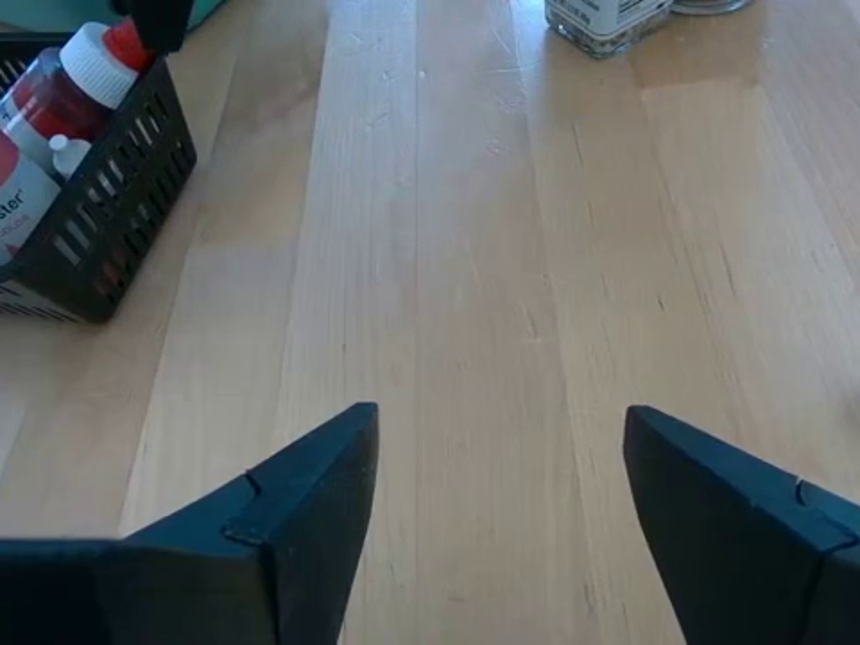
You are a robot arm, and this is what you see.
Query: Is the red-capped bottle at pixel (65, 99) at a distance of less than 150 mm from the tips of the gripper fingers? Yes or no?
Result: No
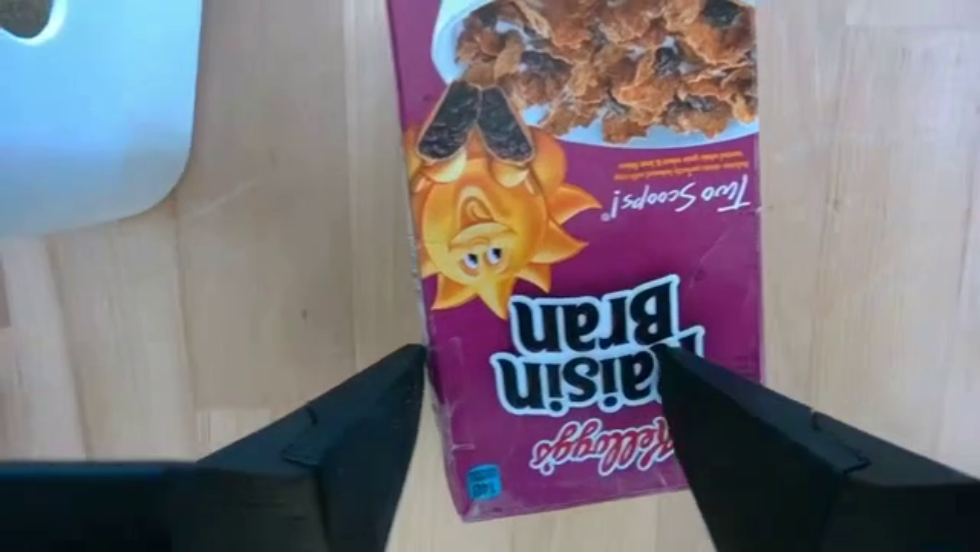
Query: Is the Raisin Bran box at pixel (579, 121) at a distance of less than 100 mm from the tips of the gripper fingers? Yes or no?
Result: Yes
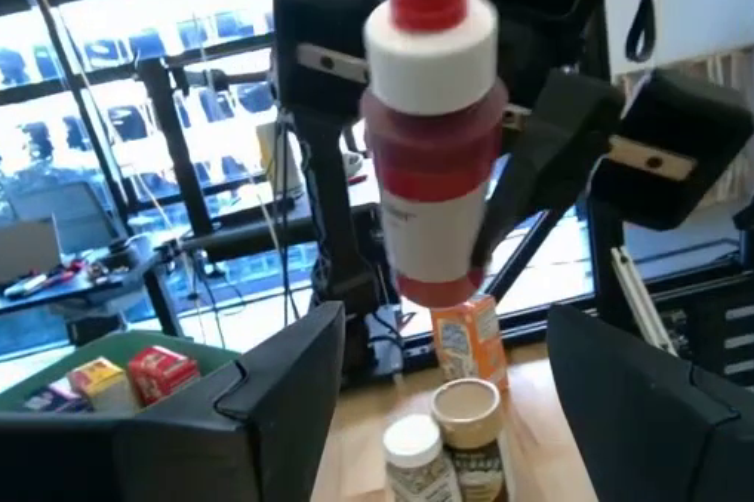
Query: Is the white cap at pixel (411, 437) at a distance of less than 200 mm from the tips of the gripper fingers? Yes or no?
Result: No
